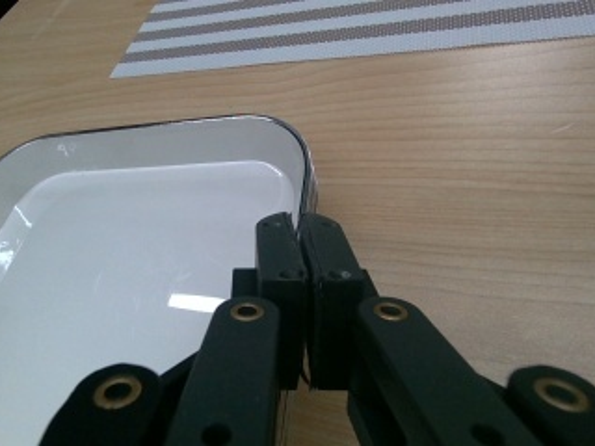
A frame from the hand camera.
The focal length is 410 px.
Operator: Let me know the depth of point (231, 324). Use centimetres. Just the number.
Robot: 6.6
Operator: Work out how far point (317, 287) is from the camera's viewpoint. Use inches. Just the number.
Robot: 3.0
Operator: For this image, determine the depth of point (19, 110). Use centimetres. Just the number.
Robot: 25.1
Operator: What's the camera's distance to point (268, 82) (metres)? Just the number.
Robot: 0.208
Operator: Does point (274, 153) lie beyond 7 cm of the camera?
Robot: yes
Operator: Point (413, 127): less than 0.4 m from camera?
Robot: yes
